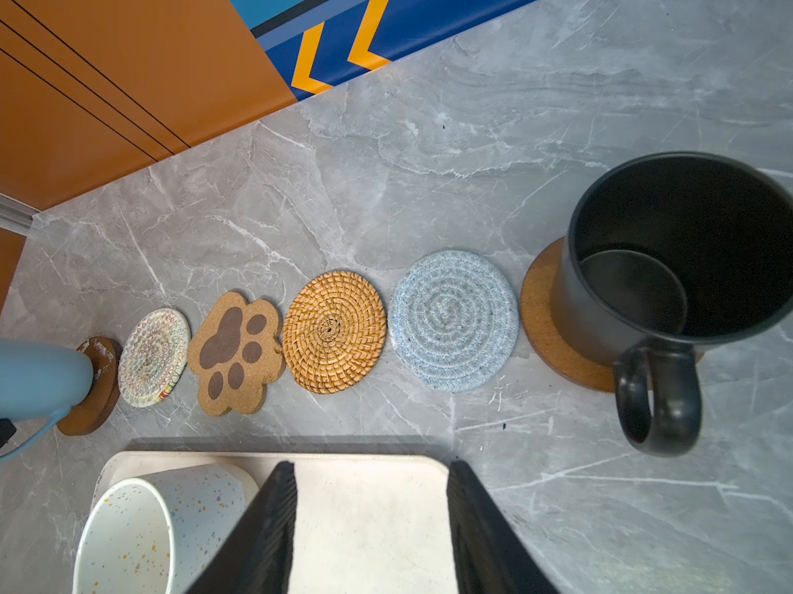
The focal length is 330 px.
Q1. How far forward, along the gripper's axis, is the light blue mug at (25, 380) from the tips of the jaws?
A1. approx. 0.198 meters

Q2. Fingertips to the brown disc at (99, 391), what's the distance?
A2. approx. 0.443 meters

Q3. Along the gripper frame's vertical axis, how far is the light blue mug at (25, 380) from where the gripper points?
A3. down 0.138 meters

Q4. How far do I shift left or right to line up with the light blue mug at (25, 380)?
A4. left 0.344 meters

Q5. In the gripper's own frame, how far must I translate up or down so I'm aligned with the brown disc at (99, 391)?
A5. down 0.191 meters

